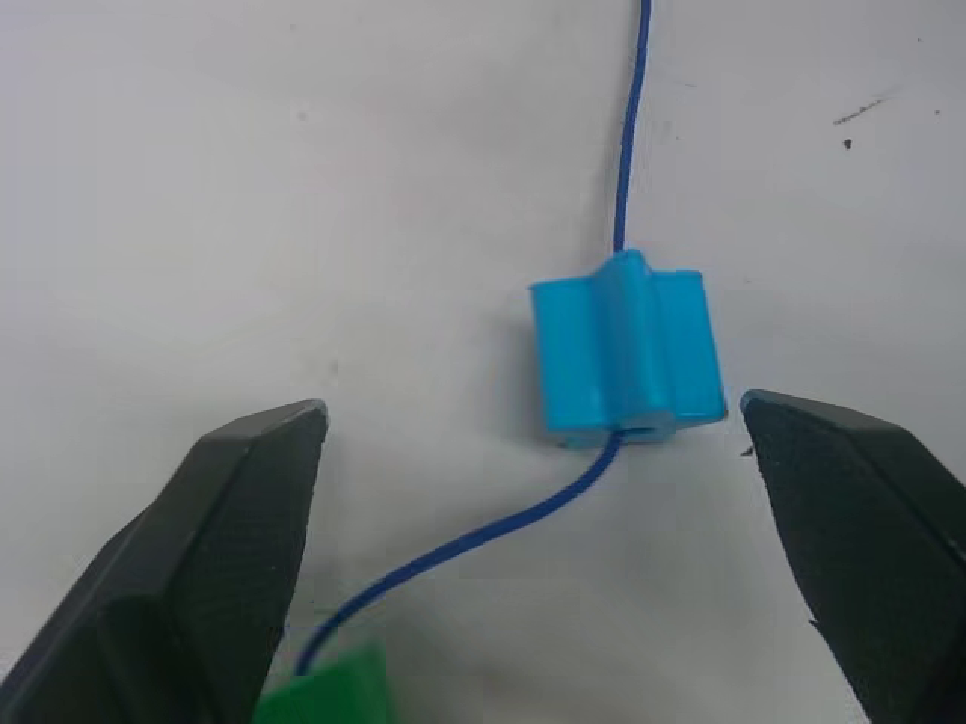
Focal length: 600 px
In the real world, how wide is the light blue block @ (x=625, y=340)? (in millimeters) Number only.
30
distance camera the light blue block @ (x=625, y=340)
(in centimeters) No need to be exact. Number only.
10
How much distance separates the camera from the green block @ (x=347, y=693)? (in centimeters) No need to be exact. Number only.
9
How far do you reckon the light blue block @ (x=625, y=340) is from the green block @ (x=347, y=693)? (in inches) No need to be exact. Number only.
3
